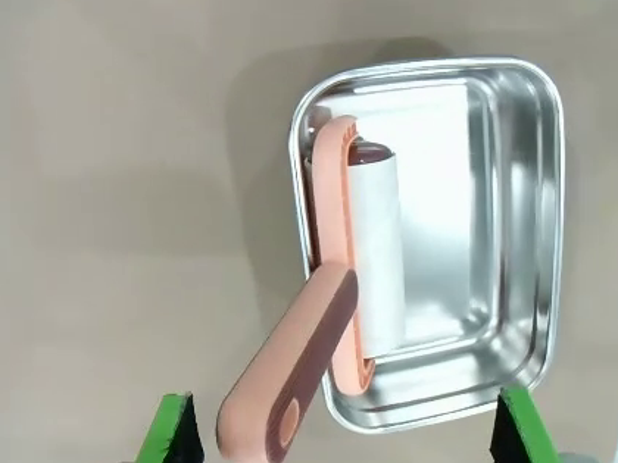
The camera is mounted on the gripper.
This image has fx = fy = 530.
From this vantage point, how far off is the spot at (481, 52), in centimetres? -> Roughly 26.8cm.
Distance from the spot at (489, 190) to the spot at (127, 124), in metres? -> Roughly 0.198m.
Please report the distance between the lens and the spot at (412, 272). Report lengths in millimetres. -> Roughly 302mm.
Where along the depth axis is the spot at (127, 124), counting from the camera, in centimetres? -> Roughly 25.9cm.
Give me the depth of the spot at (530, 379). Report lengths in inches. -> Roughly 10.6in.
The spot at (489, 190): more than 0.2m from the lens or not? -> Yes.
